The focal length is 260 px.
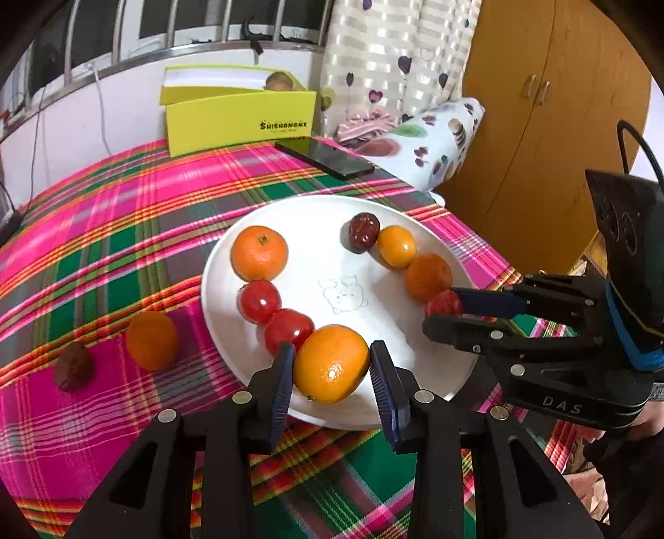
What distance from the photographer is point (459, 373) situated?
0.433ft

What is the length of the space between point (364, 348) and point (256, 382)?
5.0 cm

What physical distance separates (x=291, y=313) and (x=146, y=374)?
10.3cm

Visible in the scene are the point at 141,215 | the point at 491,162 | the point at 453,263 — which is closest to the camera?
the point at 453,263

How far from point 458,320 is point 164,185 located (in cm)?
35.0

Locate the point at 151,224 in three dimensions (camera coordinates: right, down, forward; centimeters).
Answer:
(-18.5, -5.9, 21.2)

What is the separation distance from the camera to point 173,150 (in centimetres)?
32.2

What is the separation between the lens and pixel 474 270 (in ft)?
0.77

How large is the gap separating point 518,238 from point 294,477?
99.2 centimetres

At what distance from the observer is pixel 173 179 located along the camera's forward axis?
0.908 ft

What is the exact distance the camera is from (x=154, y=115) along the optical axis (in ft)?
1.33

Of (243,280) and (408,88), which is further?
(408,88)

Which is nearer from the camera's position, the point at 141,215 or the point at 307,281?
the point at 307,281

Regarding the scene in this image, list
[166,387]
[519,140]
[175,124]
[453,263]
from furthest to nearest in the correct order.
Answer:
[519,140] > [175,124] > [453,263] > [166,387]

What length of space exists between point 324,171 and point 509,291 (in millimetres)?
276

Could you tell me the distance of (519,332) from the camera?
0.614 ft

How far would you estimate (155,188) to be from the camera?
258 millimetres

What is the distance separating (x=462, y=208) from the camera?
901 mm

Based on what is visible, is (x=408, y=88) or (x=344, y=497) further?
(x=408, y=88)

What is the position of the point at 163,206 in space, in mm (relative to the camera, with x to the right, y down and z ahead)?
(-188, -85, 234)

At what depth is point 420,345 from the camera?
164 mm

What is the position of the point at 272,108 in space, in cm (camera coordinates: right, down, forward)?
(-10.2, -30.0, 36.1)

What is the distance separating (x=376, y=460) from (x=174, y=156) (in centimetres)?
47.2
